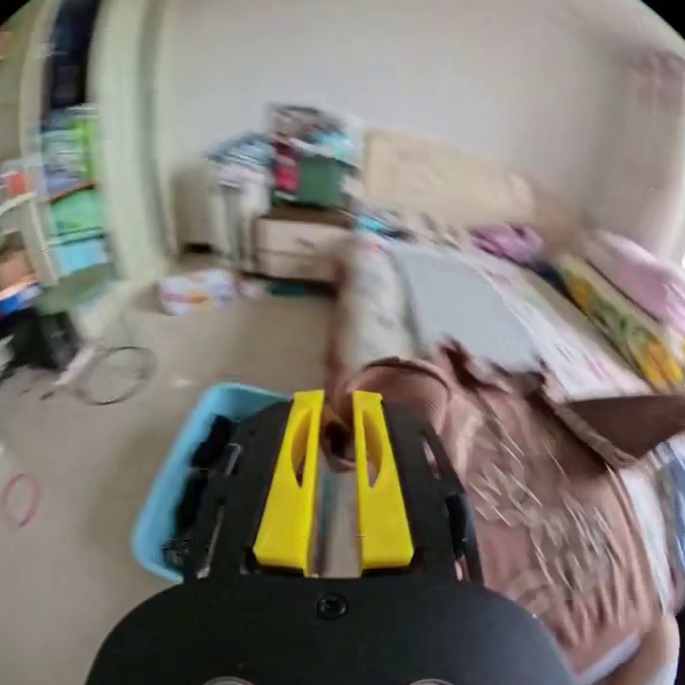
Measured from the camera, the point at 114,529 is 0.58 m away.
The point at 91,455 appears at a camera distance of 0.77 m.
The range from the camera to the point at 193,313 is 1.57 m.
The depth of the point at 280,363 is 1.31 m.
